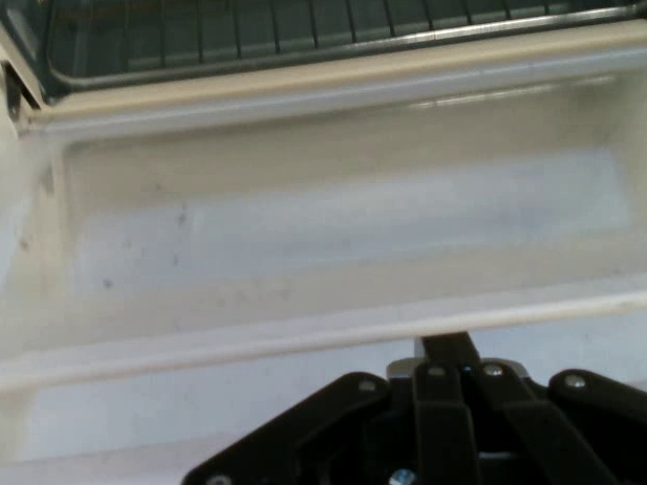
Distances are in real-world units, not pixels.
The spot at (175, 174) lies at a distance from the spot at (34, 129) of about 8 cm.
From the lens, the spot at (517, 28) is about 38 cm away.
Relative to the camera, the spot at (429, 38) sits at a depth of 39 cm.
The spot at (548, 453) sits 10 cm from the camera.
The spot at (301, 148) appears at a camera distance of 40 cm.
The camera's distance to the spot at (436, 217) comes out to 39 cm.
